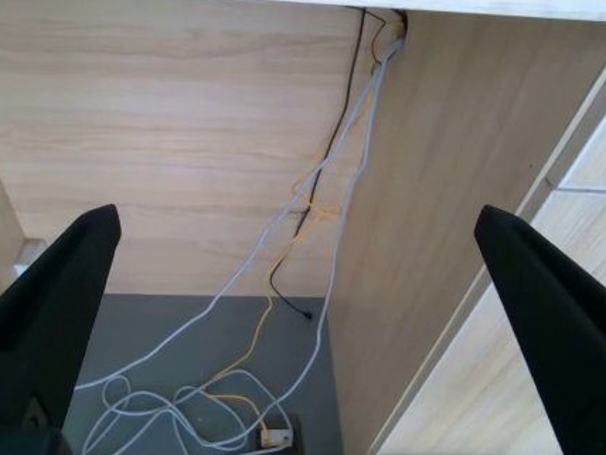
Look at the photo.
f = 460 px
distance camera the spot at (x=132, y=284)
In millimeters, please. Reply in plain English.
In this image, the depth of the spot at (x=132, y=284) is roughly 1232 millimeters.
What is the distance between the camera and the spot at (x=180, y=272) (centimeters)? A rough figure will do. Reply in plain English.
The range from the camera to the spot at (x=180, y=272) is 121 centimeters.
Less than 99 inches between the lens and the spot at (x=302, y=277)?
yes
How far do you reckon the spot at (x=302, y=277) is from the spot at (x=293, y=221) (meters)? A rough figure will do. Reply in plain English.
The distance separating the spot at (x=302, y=277) and the spot at (x=293, y=221) is roughly 0.20 meters.
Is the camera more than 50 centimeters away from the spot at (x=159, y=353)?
yes
